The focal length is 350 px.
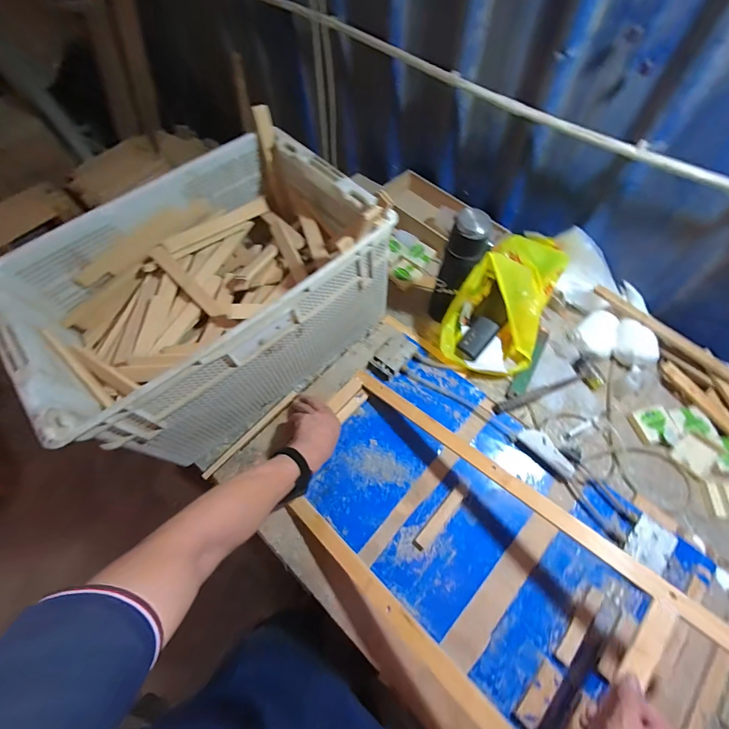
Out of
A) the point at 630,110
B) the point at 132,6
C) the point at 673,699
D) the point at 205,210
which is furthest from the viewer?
the point at 132,6

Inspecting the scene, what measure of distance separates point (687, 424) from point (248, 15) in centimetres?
170.1

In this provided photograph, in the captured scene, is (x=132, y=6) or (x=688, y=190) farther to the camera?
(x=132, y=6)

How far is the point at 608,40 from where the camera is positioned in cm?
59.6

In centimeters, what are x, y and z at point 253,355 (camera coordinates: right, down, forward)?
(-19.2, -1.4, 61.0)

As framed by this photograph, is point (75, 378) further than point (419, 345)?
No

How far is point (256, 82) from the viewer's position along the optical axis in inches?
52.61

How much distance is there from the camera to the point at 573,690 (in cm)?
51.9

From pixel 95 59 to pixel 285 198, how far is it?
1844 mm

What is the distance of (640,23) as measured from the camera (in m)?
0.560

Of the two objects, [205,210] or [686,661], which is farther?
[205,210]

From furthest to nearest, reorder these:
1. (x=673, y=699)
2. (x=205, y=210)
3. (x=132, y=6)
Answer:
(x=132, y=6)
(x=205, y=210)
(x=673, y=699)

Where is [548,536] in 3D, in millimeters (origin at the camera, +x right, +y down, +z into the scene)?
(340, 319, 622)

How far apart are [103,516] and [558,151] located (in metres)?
2.168

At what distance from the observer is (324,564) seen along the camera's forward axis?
60.8 centimetres

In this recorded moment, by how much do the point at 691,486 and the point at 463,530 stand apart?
1.579 ft

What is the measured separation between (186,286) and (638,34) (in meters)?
0.940

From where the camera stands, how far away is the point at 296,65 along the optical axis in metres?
1.183

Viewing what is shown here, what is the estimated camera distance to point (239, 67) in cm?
140.4

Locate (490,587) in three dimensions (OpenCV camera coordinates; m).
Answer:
(0.223, 0.393, 0.595)

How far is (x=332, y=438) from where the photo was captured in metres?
0.656

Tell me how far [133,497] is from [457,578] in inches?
62.19

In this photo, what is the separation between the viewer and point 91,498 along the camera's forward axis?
1584mm
